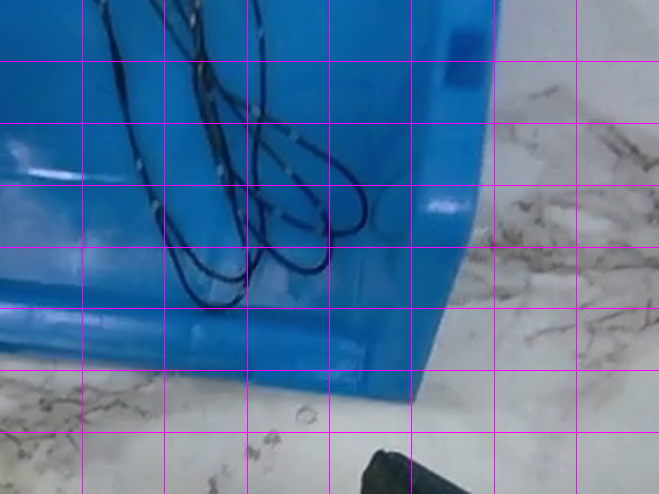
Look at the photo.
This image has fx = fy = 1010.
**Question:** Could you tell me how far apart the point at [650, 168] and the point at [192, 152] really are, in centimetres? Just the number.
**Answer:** 12.9

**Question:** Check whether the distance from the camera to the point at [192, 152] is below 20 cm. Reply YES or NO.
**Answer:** NO

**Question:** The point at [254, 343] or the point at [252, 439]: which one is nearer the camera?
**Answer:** point at [254, 343]

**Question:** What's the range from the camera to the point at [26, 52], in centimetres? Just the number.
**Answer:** 30.4

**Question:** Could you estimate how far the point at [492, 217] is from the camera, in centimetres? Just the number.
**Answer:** 31.1

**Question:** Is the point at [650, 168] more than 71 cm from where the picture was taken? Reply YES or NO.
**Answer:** NO

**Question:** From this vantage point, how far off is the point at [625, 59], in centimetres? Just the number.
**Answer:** 31.7

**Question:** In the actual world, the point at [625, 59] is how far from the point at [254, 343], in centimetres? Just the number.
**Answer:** 14.2

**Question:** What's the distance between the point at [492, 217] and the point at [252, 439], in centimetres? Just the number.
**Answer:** 9.4

